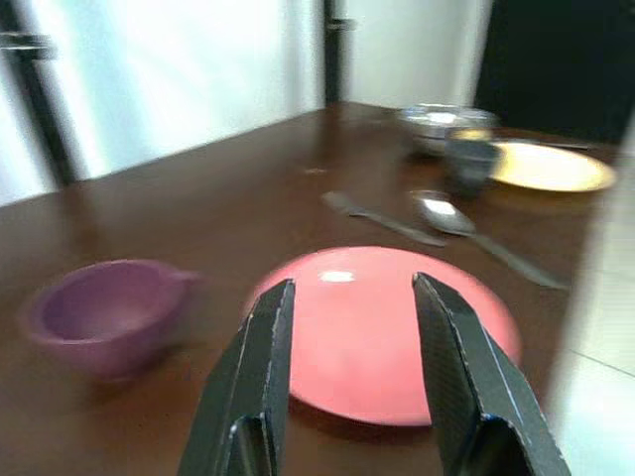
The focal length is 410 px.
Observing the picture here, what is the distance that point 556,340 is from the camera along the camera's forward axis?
31.9 centimetres

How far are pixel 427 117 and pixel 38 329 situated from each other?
2.231 feet

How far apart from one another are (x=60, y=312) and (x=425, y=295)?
0.280 meters

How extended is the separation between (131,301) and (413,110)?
0.620m

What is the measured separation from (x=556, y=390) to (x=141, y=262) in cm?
31.4

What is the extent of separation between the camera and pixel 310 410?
263 millimetres

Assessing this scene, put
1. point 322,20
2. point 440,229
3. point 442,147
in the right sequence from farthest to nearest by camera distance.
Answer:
point 322,20 → point 442,147 → point 440,229

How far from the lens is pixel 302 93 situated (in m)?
1.050

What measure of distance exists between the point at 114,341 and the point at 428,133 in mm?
580

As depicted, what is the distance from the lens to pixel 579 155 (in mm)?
725

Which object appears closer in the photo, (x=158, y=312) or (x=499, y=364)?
(x=499, y=364)

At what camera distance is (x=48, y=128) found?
602 mm

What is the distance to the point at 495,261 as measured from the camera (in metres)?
0.424

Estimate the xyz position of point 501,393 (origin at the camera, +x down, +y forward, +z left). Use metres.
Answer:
(0.026, 0.066, -0.030)

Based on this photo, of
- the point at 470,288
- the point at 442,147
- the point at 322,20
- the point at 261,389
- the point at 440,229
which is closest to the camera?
the point at 261,389

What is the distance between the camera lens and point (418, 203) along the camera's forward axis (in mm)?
544

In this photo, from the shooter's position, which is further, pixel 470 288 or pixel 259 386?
pixel 470 288

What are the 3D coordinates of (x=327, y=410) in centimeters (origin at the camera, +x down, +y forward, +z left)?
(10.8, 25.0, -0.4)

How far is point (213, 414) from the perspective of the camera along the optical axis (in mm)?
65

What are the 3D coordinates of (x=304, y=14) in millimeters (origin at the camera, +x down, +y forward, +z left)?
(-546, 985, 41)

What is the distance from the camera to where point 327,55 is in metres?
1.070

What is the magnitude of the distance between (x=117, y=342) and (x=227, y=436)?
224mm

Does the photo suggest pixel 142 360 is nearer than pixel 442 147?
Yes
